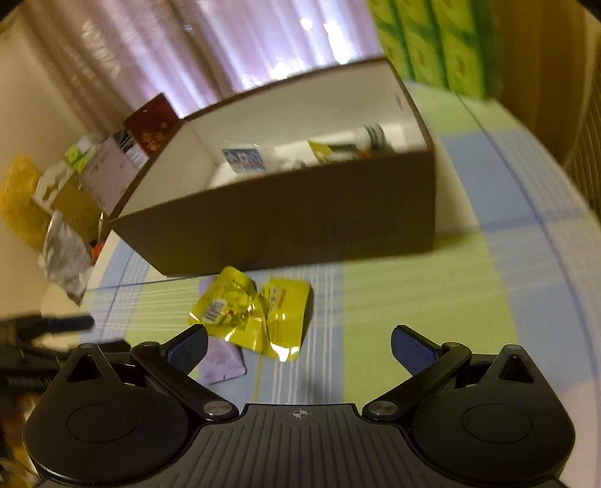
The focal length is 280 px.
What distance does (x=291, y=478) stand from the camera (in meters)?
0.04

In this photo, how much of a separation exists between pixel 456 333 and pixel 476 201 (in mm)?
151

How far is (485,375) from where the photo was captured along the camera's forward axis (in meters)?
0.06

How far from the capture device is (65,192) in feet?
2.87

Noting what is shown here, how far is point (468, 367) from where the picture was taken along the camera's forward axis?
0.08 metres

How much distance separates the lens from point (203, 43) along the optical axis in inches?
39.40

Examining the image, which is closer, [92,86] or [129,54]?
[129,54]

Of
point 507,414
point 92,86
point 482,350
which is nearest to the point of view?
point 507,414

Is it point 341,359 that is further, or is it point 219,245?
point 219,245

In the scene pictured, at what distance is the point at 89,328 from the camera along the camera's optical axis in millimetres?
225

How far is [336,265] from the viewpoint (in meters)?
0.28

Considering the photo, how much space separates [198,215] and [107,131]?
1.90 metres

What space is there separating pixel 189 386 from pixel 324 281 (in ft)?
0.69

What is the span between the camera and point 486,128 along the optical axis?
1.023 feet

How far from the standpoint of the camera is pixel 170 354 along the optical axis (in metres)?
0.09

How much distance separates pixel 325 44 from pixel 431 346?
1.44 meters

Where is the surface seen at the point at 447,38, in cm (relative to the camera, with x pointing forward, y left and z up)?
(30.4, -24.1, 36.2)

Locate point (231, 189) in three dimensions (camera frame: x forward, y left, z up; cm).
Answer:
(20.7, 5.2, 5.4)

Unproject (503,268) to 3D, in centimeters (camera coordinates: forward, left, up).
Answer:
(20.6, -18.4, -0.8)

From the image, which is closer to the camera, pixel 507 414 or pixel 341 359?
pixel 507 414

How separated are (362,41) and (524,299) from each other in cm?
136.2

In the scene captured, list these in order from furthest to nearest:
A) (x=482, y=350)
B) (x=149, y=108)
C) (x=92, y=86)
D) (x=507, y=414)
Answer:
1. (x=92, y=86)
2. (x=149, y=108)
3. (x=482, y=350)
4. (x=507, y=414)

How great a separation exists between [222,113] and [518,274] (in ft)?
1.47
